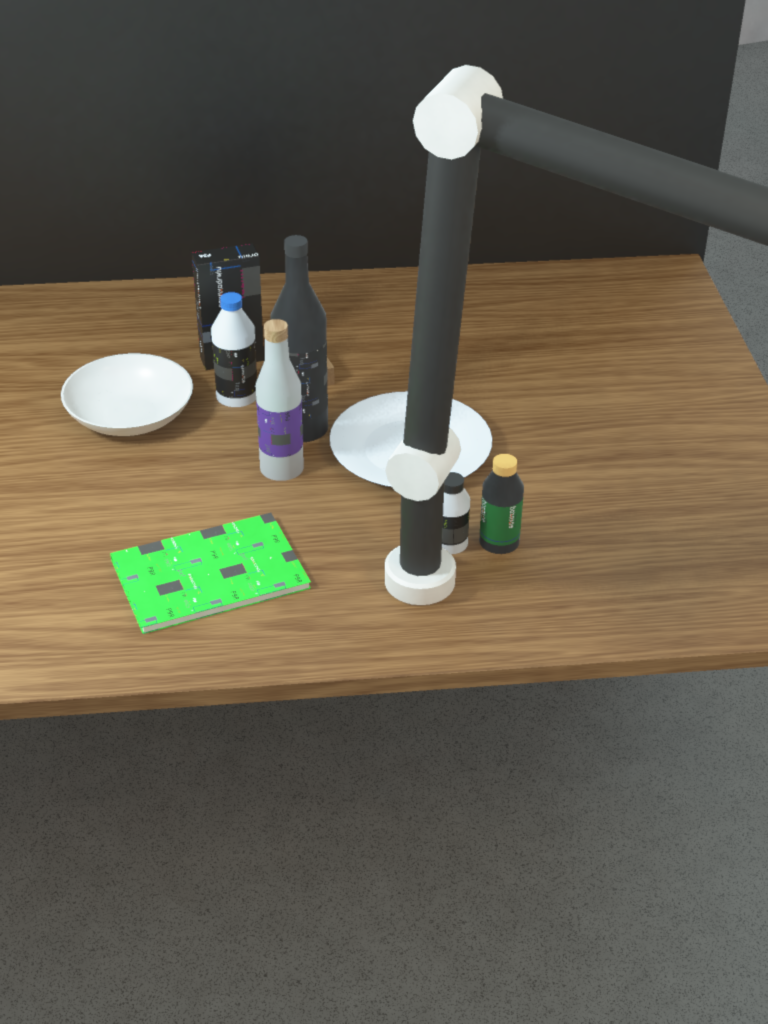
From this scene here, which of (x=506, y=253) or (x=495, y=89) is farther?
(x=506, y=253)

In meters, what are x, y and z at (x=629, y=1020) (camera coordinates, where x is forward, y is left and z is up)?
(2.276, -0.368, -0.762)

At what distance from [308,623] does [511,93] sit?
0.972 metres

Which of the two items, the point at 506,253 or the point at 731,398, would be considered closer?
the point at 731,398

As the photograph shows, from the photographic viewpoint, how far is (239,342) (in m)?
2.147

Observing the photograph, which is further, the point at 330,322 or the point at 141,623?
the point at 330,322

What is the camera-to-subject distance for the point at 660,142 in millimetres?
2434

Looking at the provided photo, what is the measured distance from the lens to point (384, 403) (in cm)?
219.9

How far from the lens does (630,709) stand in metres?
2.769

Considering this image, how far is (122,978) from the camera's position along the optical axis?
7.627 ft

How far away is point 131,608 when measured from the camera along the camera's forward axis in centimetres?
188.1

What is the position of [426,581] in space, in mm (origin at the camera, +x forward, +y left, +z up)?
(1871, -52, -86)

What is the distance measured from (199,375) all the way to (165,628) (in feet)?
1.800

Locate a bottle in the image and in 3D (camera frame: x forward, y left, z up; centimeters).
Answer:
[455,514], at (192.3, -9.1, -0.3)

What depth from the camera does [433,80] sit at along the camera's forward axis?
2.328 m

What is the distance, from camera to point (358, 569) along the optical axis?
1941 mm

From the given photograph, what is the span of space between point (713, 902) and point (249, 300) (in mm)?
1207

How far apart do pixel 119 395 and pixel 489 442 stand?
1.809 feet
